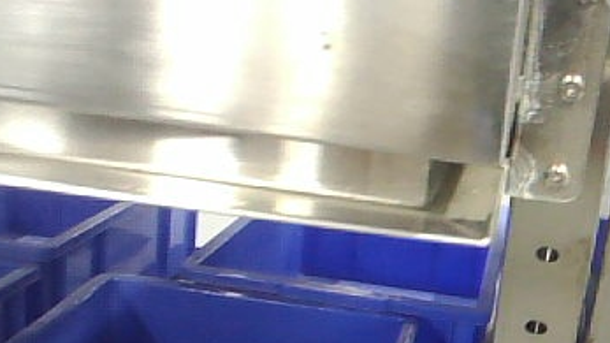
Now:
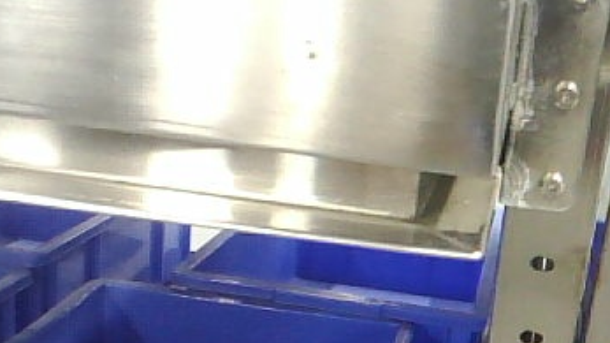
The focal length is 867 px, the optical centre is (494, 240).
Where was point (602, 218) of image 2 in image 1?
[605, 213]
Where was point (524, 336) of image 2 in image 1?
[529, 326]
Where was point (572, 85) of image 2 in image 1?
[577, 78]
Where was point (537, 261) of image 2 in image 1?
[541, 252]
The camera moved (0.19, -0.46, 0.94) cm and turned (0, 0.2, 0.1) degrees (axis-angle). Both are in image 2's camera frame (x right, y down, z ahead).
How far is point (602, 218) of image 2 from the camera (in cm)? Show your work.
Same point in image 1: (605, 213)
Lens distortion: small
Without the rotation = (605, 213) rotated by (0, -0.2, -0.1) degrees = (602, 213)
Disparity in y = 213 - 218 = -5 px, too small to triangulate
Estimated depth ~ 49.4 cm
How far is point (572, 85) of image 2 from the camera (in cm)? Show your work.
Same point in image 1: (577, 78)
Lens distortion: small
Without the rotation = (577, 78) rotated by (0, -0.2, -0.1) degrees = (574, 78)
Disparity in y = 78 - 85 = -7 px, too small to triangulate
Estimated depth ~ 41.8 cm
